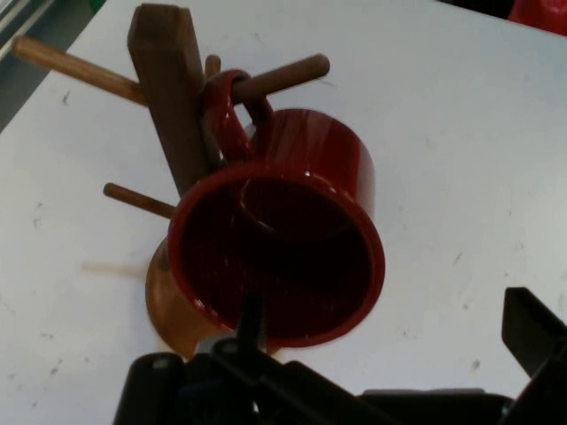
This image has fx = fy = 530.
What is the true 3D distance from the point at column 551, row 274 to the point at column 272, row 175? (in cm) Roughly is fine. 37 cm
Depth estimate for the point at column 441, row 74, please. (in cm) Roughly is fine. 61 cm
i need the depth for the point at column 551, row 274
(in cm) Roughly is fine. 50 cm
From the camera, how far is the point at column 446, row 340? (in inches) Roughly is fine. 18 in
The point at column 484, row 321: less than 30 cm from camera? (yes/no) no
